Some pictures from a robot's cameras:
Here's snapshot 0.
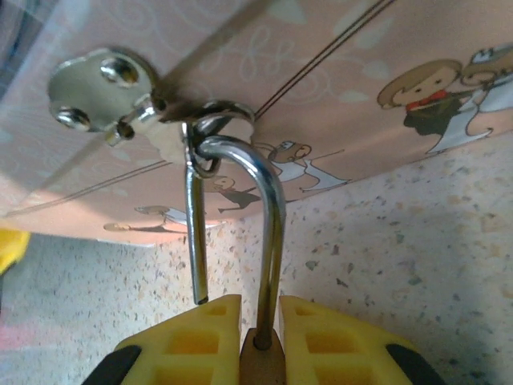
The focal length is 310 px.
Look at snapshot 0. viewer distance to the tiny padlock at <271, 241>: 7 cm
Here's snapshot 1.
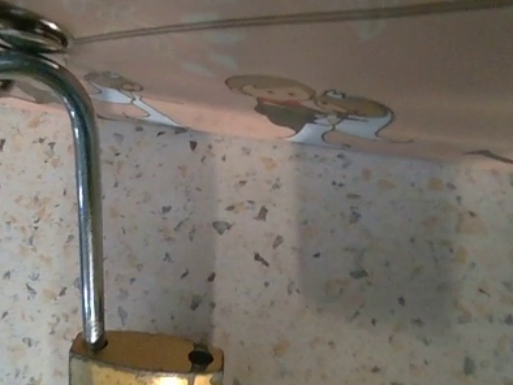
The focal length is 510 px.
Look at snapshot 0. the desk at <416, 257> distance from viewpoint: 8 cm
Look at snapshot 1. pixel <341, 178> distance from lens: 11 cm
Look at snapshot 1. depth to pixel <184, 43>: 7 cm
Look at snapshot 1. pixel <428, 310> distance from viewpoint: 10 cm
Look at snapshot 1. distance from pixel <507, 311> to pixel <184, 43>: 8 cm
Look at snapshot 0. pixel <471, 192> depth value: 8 cm
